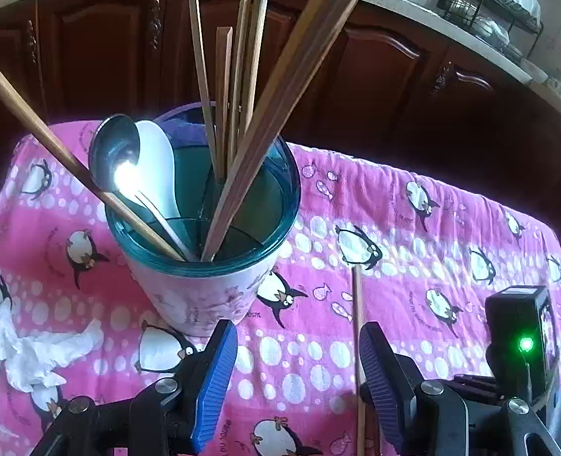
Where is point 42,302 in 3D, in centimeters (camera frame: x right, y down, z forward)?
(-21.7, 6.0, 21.0)

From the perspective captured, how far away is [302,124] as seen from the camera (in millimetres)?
917

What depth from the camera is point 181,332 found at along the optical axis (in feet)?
0.758

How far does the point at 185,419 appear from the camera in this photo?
66mm

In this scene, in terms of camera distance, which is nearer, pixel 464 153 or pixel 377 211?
pixel 377 211

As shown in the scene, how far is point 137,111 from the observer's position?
0.811 meters

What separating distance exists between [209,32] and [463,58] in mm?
754

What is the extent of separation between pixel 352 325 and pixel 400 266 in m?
0.105

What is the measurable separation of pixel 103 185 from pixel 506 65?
1.147m

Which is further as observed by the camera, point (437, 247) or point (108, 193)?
point (437, 247)

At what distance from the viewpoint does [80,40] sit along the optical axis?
0.594 m

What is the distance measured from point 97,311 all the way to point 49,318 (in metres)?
0.050

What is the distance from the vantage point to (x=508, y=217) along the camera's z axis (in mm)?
377

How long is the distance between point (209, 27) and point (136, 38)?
0.656ft

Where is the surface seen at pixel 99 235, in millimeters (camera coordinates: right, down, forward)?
(-179, 4, 265)

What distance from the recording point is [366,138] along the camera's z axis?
3.181 feet

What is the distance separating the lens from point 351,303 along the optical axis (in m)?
0.283

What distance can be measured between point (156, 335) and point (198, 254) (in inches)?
3.26

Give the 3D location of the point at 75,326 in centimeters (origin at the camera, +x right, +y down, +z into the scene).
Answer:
(-17.6, 7.8, 20.8)

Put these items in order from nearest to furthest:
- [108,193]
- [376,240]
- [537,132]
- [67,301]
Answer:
1. [108,193]
2. [67,301]
3. [376,240]
4. [537,132]

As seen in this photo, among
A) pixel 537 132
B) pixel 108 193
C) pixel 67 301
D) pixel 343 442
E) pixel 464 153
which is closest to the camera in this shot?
pixel 108 193

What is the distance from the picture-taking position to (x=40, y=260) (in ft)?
0.758

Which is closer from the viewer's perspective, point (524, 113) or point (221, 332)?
point (221, 332)
